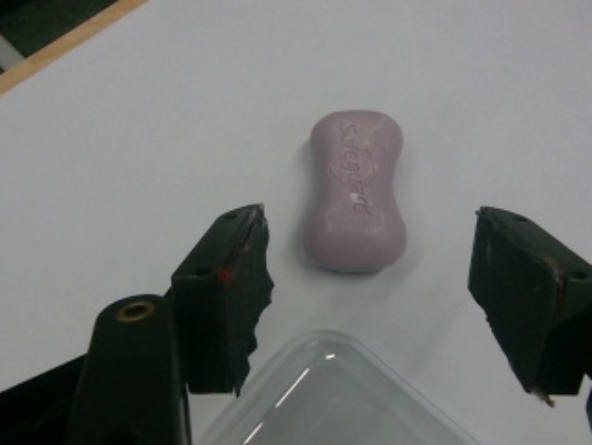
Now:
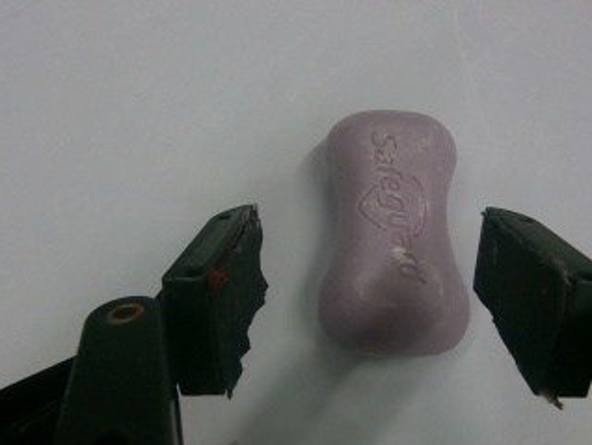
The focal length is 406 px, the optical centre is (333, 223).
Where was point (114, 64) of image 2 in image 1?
[163, 90]
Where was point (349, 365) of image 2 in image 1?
[326, 284]
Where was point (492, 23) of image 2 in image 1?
[440, 49]
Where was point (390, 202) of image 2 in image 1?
[349, 166]
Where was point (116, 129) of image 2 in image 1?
[165, 134]
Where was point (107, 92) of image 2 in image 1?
[158, 110]
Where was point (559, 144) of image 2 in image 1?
[486, 132]
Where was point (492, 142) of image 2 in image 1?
[436, 132]
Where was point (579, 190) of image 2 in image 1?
[500, 163]
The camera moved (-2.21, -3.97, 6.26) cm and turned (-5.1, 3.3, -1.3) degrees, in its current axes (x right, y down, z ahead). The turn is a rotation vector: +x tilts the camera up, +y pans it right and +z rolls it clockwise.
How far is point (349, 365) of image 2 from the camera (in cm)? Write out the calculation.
In image 1: (326, 284)
Lens distortion: small
Corrected for the turn = (326, 284) rotated by (5.1, -3.3, 1.3) degrees = (302, 247)
Shift in y = 247 − 365 = -118 px
Pixels from centre = 247 − 223 = 24 px
Depth = (focal length × move down − pixels from centre × move ahead) ÷ shift = (406 × (-3.97) − 24 × 6.26) ÷ (-118) = (-1611.82 − 150.24) ÷ (-118) = -1762.06 ÷ (-118) = 14.9 cm
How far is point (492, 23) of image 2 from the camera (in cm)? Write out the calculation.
In image 1: (440, 49)
Lens distortion: small
Corrected for the turn = (440, 49) rotated by (5.1, -3.3, 1.3) degrees = (424, 10)
Shift in x = 424 − 492 = -68 px
Pixels from centre = 424 − 333 = 91 px
Depth = (focal length × move right − pixels from centre × move ahead) ÷ shift = (406 × (-2.21) − 91 × 6.26) ÷ (-68) = (-897.26 − 569.66) ÷ (-68) = -1466.92 ÷ (-68) = 21.6 cm
